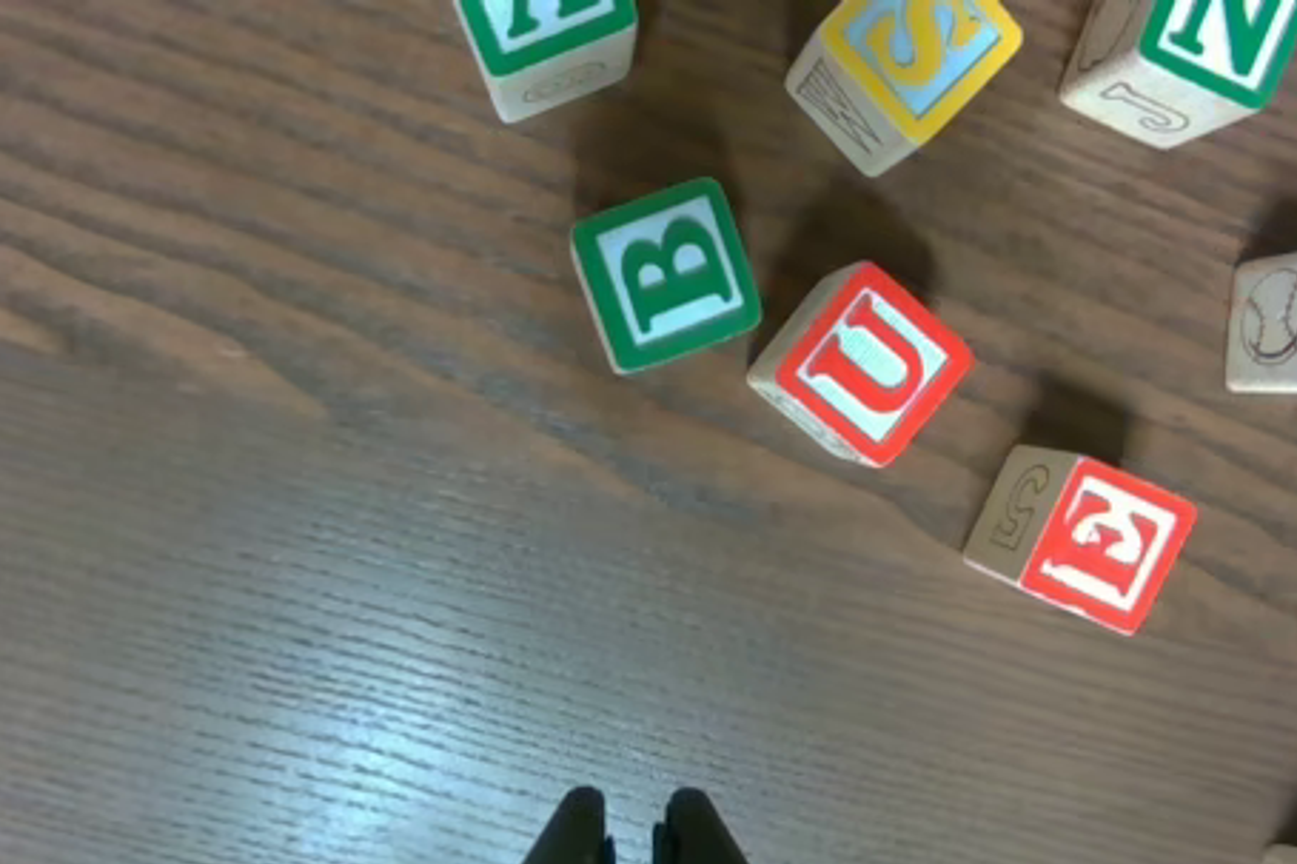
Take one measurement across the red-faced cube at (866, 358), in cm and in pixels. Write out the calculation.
Real span: about 3.2 cm
Endpoints: (808, 430), (915, 300)
Span in the image = sqrt((915 - 808)^2 + (430 - 300)^2) = 168 px
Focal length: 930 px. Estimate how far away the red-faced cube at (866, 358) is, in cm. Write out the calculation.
Depth = focal length * real span / span in the image = 930 * 3.2 / 168 = 17.7 cm
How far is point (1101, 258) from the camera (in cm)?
21.2
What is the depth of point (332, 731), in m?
0.218
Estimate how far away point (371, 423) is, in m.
0.208
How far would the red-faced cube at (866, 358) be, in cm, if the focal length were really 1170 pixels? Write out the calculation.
Depth = focal length * real span / span in the image = 1170 * 3.2 / 168 = 22.3 cm
